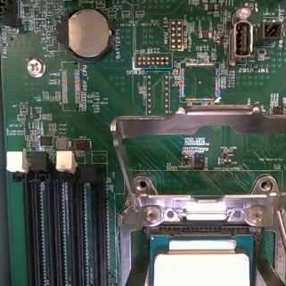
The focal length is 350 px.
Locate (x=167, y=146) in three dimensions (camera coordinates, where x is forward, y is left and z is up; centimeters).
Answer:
(15.7, -1.1, -0.2)

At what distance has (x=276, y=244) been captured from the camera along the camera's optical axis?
5.90 inches

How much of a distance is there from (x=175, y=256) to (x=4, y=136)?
9.3cm

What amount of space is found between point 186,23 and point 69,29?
0.050 meters

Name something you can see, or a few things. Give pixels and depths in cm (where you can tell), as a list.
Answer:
- motherboard [155,4]: 15.5 cm
- cpu cover [216,123]

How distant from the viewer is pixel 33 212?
15.9 centimetres

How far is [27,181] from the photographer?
0.151 metres

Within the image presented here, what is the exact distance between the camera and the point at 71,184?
0.156m

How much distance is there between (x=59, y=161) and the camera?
0.466ft

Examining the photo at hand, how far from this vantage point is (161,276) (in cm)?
13.8

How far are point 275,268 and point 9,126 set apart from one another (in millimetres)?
136

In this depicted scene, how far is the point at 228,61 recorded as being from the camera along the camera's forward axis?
153mm

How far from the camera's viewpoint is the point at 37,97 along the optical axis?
162 millimetres

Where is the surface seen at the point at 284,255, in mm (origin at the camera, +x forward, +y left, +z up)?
(150, -64, -50)
